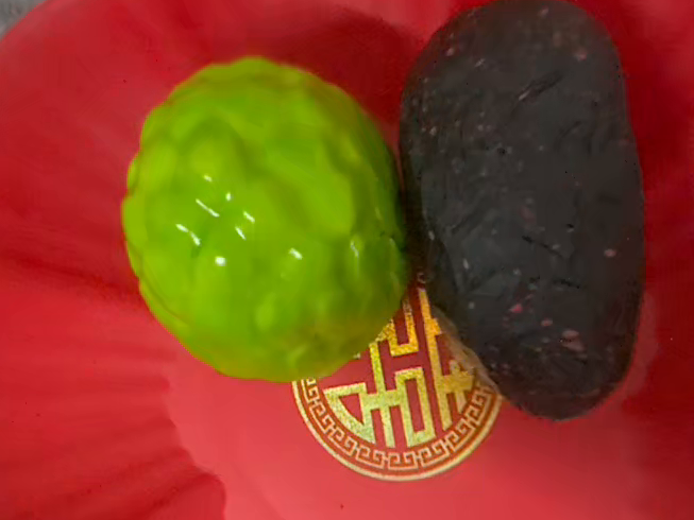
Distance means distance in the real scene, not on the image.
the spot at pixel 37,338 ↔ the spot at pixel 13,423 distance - 2.3 centimetres
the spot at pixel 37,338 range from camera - 19.4 centimetres
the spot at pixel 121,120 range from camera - 20.3 centimetres
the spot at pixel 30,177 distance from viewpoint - 19.4 centimetres
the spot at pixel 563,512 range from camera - 19.2 centimetres
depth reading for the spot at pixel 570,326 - 15.4 centimetres
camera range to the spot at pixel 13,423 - 19.0 centimetres
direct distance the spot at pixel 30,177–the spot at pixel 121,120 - 3.0 centimetres
